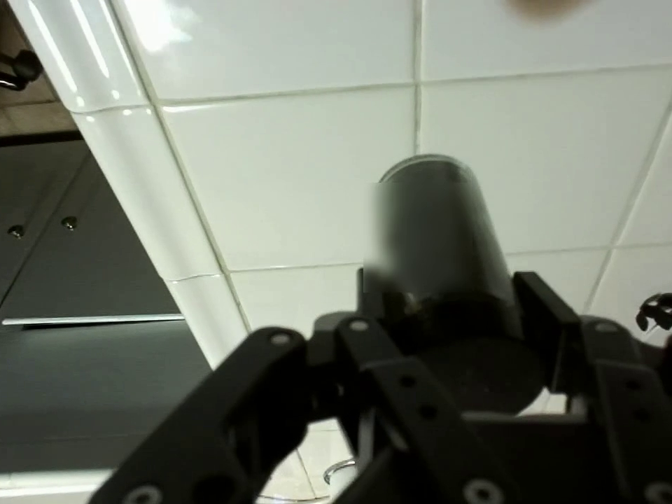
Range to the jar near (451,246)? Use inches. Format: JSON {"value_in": 6.1}
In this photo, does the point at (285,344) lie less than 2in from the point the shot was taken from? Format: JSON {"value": false}
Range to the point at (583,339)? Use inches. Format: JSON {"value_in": 4.8}
